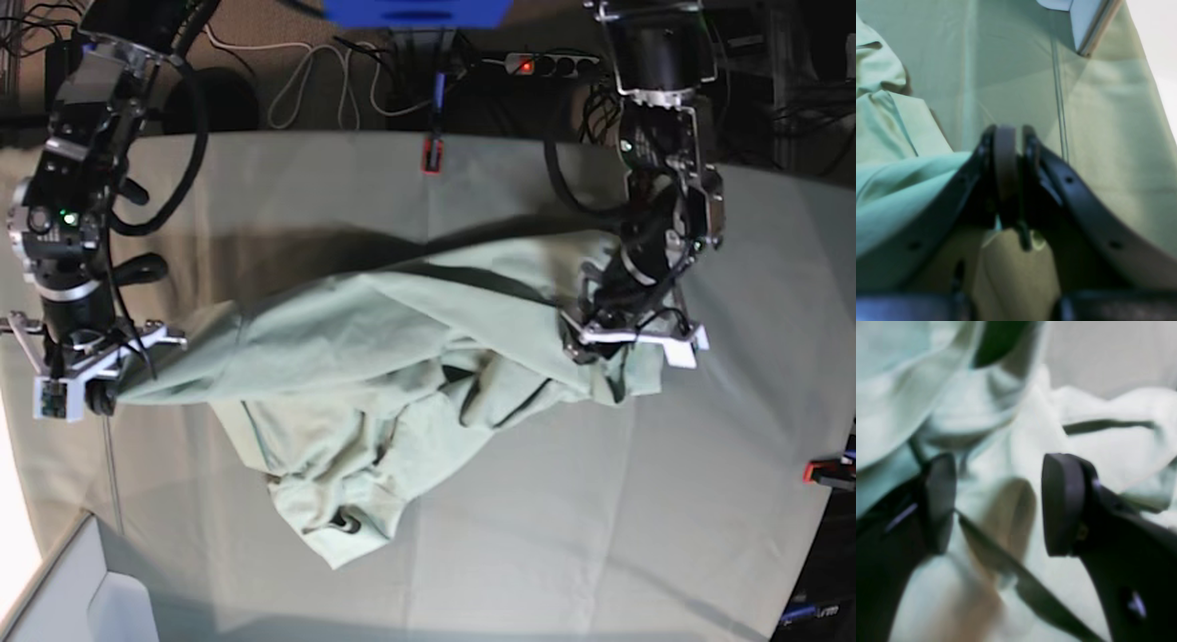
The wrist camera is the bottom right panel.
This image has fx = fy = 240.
Which of pixel (1125, 398) or pixel (1026, 597) is the shorter distance from the camera?
Pixel (1026, 597).

Estimate depth: pixel (881, 514).
7.2 cm.

the depth at pixel (974, 600)?
14.1 cm.

Is pixel (984, 429) nearer the camera than pixel (1031, 569), or is it the reverse?
Pixel (984, 429).

